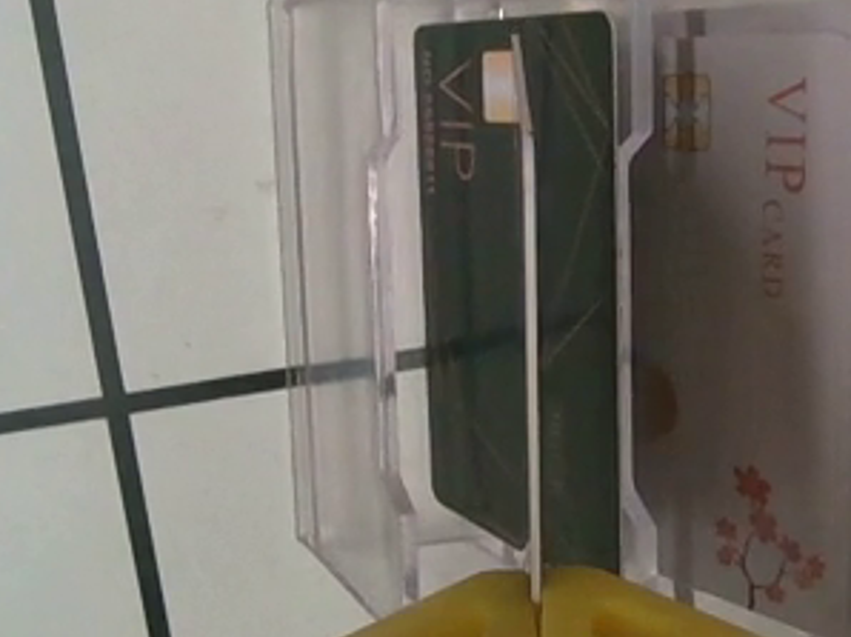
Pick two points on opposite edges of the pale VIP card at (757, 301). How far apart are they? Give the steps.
Physical size ~ 8.8 cm
Endpoints: (752, 611), (762, 14)
Size in pixels = sqrt((762 - 752)**2 + (611 - 14)**2) = 597 px
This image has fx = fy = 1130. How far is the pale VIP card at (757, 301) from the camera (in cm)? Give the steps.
Distance from the camera = focal length * physical size / size in pixels = 1130 * 8.8 / 597 = 16.7 cm
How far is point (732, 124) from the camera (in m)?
0.160
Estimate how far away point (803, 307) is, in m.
0.156
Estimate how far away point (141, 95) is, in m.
0.196
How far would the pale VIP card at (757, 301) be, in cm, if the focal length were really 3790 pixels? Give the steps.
Distance from the camera = focal length * physical size / size in pixels = 3790 * 8.8 / 597 = 55.9 cm
